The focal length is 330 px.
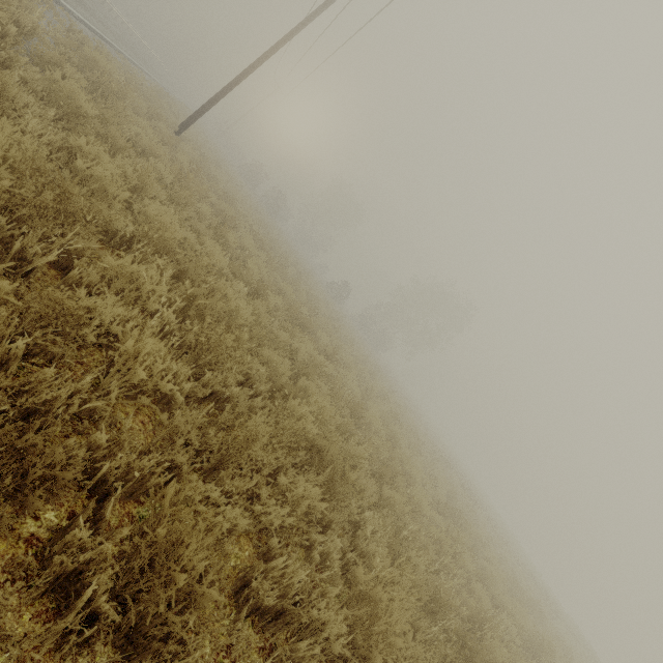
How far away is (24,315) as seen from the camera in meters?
2.14

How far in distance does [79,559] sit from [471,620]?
6.58 metres

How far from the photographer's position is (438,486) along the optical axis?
11.8 metres

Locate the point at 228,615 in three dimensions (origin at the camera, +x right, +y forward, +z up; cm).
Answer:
(-73, 233, -200)

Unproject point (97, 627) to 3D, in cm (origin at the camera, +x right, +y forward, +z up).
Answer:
(-109, 154, -137)

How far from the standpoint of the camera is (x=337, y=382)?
8.16 m

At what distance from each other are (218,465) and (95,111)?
6.14 metres

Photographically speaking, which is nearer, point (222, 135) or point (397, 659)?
point (397, 659)

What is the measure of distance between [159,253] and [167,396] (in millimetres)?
2530

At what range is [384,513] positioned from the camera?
18.1ft

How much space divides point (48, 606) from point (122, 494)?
0.66m

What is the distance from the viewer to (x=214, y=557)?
2348 mm

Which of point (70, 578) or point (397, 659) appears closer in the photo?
point (70, 578)

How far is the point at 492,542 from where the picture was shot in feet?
48.6

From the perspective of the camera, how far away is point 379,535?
4652 mm

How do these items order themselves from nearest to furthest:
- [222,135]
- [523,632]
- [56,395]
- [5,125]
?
[56,395]
[5,125]
[523,632]
[222,135]

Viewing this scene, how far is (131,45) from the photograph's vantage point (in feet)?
82.5

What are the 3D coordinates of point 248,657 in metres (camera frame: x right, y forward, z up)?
(-0.57, 2.26, -2.22)

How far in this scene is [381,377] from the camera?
21641 mm

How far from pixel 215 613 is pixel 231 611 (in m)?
0.15

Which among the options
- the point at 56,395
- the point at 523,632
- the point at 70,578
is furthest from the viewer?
the point at 523,632
